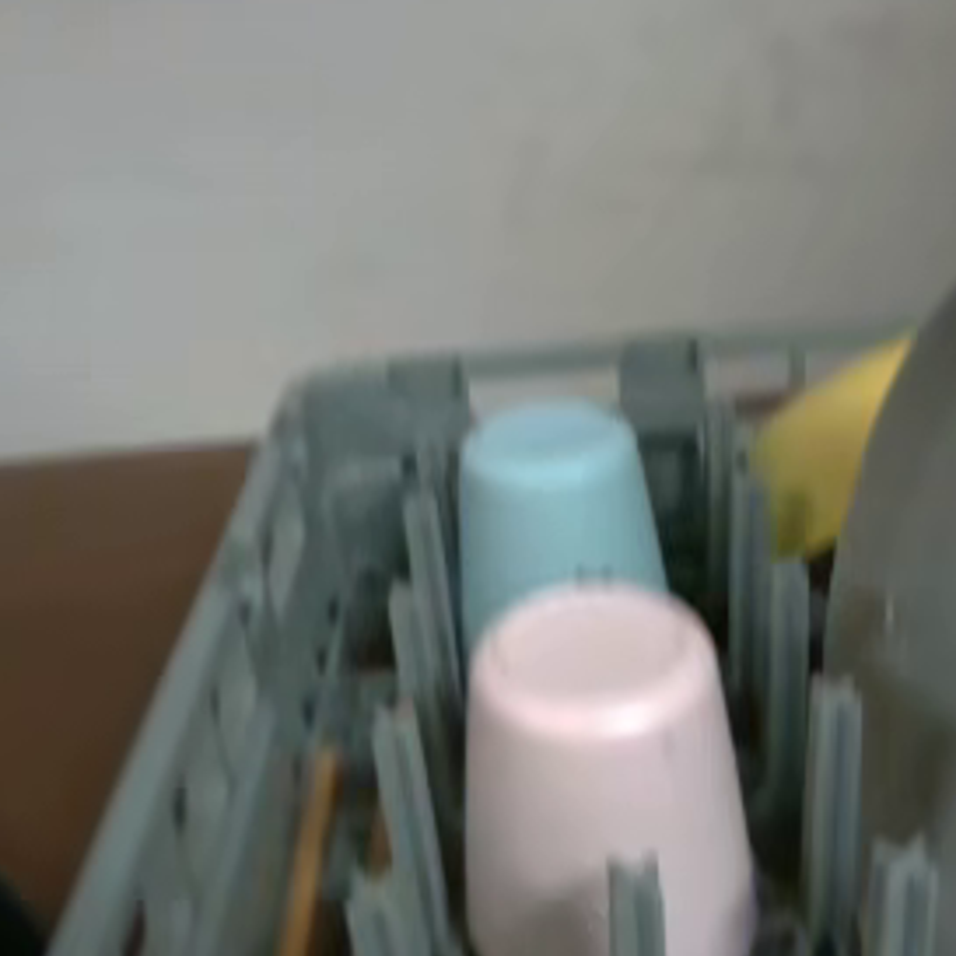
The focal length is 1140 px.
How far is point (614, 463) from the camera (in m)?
0.354
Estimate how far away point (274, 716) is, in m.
0.344
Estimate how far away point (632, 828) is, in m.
0.249
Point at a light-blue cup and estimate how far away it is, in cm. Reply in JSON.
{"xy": [558, 520], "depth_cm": 34.8}
